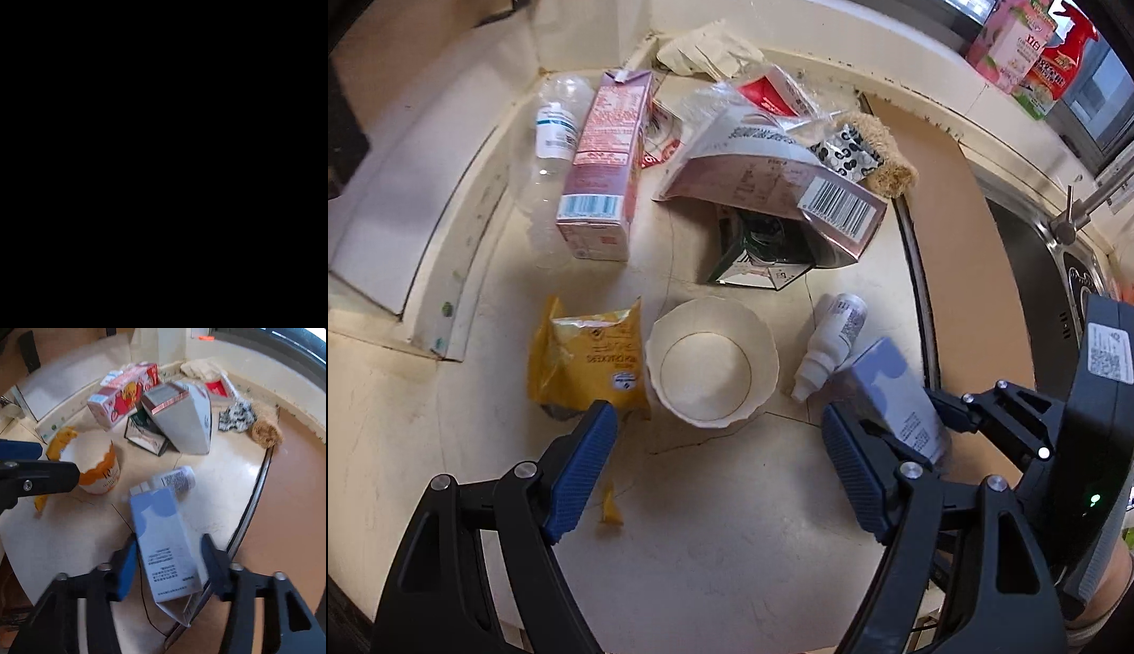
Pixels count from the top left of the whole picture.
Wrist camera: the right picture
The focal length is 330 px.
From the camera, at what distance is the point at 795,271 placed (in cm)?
19.8

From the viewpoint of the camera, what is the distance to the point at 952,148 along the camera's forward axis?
345 millimetres

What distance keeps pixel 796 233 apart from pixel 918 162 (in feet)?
0.842

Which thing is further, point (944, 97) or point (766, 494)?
point (944, 97)

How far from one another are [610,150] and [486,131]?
0.514 ft

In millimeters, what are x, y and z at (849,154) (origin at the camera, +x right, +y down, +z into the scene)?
(106, -152, 247)

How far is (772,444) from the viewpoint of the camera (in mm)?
193

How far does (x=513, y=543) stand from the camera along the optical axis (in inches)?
1.84

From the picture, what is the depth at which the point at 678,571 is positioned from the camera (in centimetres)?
15.8

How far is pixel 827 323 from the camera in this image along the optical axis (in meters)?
0.214

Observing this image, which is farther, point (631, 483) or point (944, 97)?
point (944, 97)

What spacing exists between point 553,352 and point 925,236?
31.0 cm

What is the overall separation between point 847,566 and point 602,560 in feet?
0.527

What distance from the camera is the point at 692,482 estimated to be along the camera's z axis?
0.587ft

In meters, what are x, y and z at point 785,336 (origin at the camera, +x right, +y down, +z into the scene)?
(0.037, 0.006, 0.217)

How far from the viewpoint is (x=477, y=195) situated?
0.192 metres
